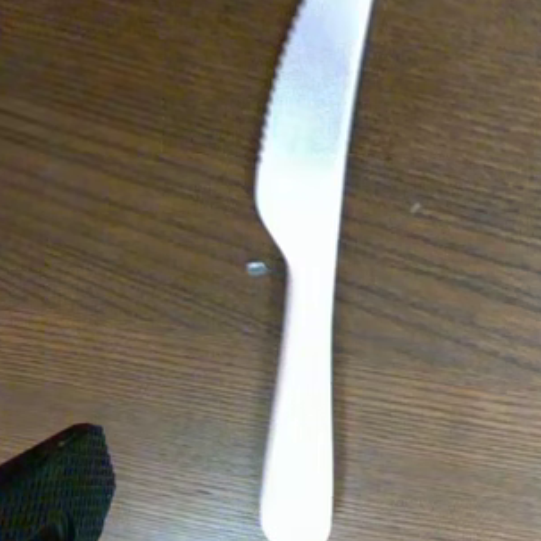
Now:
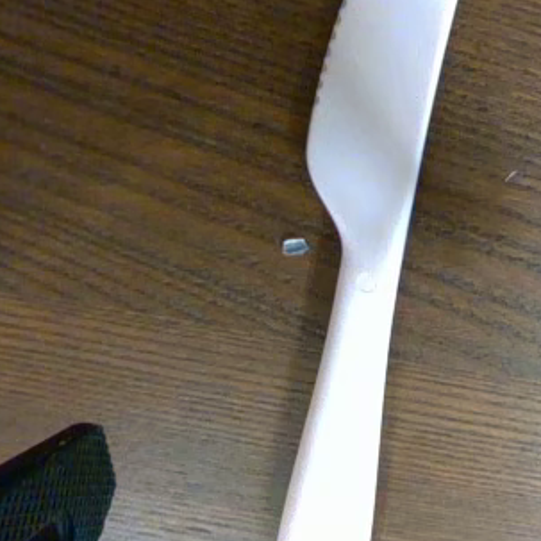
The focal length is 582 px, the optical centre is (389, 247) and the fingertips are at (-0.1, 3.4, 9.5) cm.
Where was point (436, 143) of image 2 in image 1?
[355, 186]
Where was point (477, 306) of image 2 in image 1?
[401, 311]
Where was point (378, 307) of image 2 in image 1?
[318, 314]
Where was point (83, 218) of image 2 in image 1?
[102, 252]
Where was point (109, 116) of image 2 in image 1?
[114, 177]
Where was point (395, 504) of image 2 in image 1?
[352, 471]
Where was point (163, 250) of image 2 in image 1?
[159, 274]
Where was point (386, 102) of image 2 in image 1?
[311, 155]
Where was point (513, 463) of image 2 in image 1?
[444, 438]
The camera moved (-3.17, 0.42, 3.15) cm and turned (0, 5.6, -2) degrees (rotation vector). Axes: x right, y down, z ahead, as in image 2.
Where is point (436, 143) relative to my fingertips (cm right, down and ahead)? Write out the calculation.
Same point in image 1: (355, 186)
Lens distortion: small
Without the rotation = (355, 186) rotated by (0, -5.6, 2) degrees = (300, 183)
Parallax in x = 300 - 436 = -136 px
Pixels from centre = 300 - 389 = -89 px
Depth = (focal length * move right - pixels from centre * move ahead) / parallax = (582 * (-3.17) - (-89) * 3.15) / (-136) = (-1844.94 - (-280.35)) / (-136) = -1564.59 / (-136) = 11.5 cm
Right of the camera = (x - centre x) * depth / focal length = (436 - 389) * 11.5 / 582 = 0.9 cm
Down from the camera = (y - centre y) * depth / focal length = (143 - 247) * 11.5 / 582 = -2.1 cm
Offset = (right, down, depth) - fingertips = (0.9, -2.1, 11.5) - (-0.1, 3.4, 9.5) = (1.0, -5.5, 2.0) cm
Between the fingers? no
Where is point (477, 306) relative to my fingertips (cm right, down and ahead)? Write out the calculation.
Same point in image 1: (401, 311)
Lens distortion: small
Without the rotation = (401, 311) rotated by (0, -5.6, 2) degrees = (342, 311)
Parallax in x = 342 - 477 = -135 px
Pixels from centre = 342 - 389 = -47 px
Depth = (focal length * move right - pixels from centre * move ahead) / parallax = (582 * (-3.17) - (-47) * 3.15) / (-135) = (-1844.94 - (-148.05)) / (-135) = -1696.89 / (-135) = 12.6 cm
Right of the camera = (x - centre x) * depth / focal length = (477 - 389) * 12.6 / 582 = 1.9 cm
Down from the camera = (y - centre y) * depth / focal length = (306 - 247) * 12.6 / 582 = 1.3 cm
Offset = (right, down, depth) - fingertips = (1.9, 1.3, 12.6) - (-0.1, 3.4, 9.5) = (2.0, -2.1, 3.1) cm
Between the fingers? no
